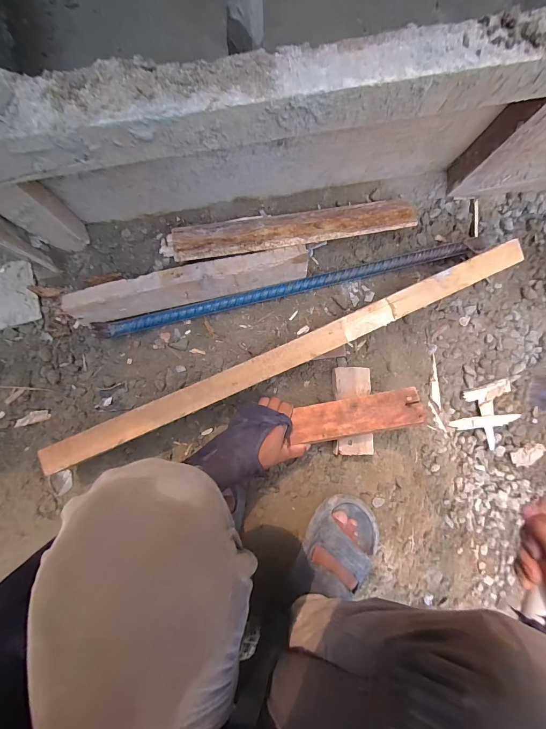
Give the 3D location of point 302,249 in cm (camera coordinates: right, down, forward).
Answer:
(5.0, -19.6, 54.1)

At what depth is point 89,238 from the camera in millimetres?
542

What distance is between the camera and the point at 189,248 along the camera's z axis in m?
0.507

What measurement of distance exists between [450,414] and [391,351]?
0.212 m

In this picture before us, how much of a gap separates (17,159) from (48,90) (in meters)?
0.073

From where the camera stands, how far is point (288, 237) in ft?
1.736

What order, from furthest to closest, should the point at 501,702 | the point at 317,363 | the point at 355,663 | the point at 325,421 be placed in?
the point at 317,363 → the point at 325,421 → the point at 355,663 → the point at 501,702

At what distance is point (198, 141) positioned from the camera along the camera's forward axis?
343 millimetres

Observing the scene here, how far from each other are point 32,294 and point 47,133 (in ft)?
1.443

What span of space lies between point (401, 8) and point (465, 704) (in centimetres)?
108.0

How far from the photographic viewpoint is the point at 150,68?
30.4 cm

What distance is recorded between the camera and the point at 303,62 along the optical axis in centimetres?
31.1

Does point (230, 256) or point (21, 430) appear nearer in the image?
point (230, 256)

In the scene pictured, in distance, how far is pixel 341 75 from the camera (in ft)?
1.019

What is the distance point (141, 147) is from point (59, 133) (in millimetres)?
74

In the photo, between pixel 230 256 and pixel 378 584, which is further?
pixel 378 584

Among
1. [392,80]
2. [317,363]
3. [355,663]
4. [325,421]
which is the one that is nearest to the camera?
[355,663]

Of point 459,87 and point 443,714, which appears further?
point 459,87

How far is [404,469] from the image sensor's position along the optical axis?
61.2 cm

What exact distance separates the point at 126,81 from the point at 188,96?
0.194 ft

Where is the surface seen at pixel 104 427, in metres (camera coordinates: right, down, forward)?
(-0.262, 0.098, 0.494)

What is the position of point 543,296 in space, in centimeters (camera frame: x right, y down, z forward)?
(57.6, -14.5, 67.6)

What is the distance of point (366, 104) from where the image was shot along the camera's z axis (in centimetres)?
33.9
